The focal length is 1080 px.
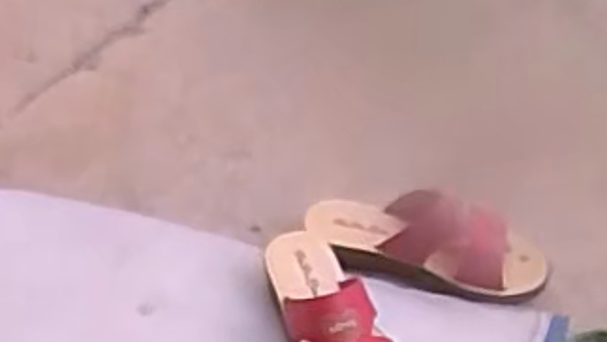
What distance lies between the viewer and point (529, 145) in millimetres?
1235

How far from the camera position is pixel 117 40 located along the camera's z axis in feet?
4.46

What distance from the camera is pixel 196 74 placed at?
1.30 m

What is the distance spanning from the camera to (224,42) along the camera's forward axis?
1.35 m

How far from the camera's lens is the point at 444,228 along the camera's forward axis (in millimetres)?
1011

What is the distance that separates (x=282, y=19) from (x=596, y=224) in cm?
50.5

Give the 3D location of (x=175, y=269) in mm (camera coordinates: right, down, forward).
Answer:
(-125, 96, 1054)

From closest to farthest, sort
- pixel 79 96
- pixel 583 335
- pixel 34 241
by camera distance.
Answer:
1. pixel 583 335
2. pixel 34 241
3. pixel 79 96

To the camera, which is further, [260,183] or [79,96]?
[79,96]

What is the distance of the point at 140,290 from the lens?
1039 millimetres

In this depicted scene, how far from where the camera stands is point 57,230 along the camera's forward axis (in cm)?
110.6

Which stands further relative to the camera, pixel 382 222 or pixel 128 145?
pixel 128 145

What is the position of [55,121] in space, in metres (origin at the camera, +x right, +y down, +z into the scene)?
(-0.285, -0.057, 1.237)

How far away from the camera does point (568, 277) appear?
102.9 centimetres

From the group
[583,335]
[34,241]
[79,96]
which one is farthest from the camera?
[79,96]

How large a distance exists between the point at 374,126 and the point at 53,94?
1.263 ft

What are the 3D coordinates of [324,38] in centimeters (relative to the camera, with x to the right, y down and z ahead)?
(2.6, -16.9, 138.0)

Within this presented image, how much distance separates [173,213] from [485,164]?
0.35 meters

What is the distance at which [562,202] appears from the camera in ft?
3.84

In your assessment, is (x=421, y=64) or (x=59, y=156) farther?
(x=421, y=64)

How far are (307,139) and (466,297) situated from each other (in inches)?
11.77

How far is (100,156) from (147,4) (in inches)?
12.31

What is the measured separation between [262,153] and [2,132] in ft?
0.97
